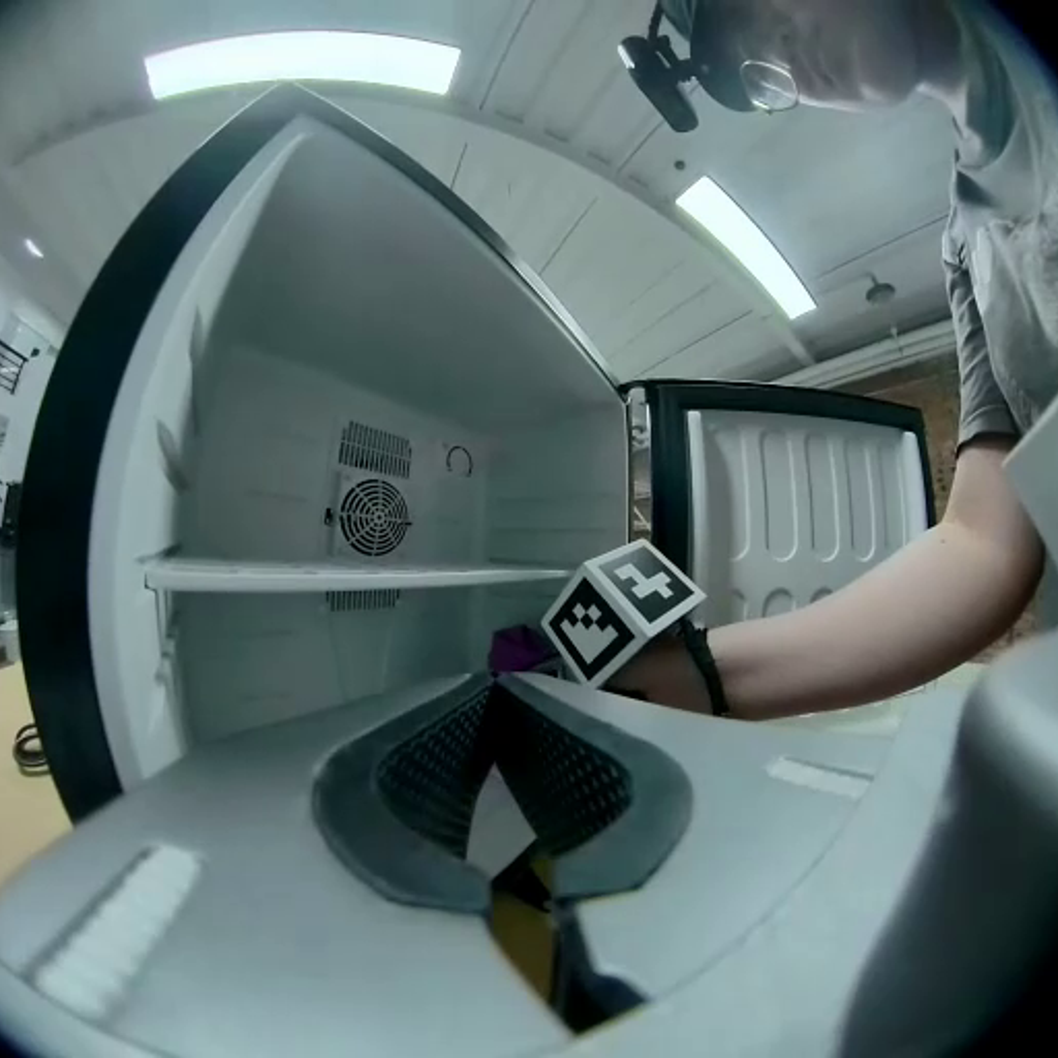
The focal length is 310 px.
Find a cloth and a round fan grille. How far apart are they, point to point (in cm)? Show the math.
Cloth: at (519, 651), depth ≈ 31.3 cm
Round fan grille: at (372, 517), depth ≈ 31.7 cm
Gap in the image plane ≈ 20.9 cm
Depth gap = 31.7 - 31.3 = 0.4 cm
Straight-line distance = sqrt(gap in the image plane^2 + depth gap^2) = sqrt(20.9^2 + 0.4^2) = 20.9 cm
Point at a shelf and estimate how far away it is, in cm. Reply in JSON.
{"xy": [352, 577], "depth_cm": 13.7}
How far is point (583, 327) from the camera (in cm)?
228.8
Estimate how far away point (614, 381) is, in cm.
31.8
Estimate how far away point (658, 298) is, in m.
1.818
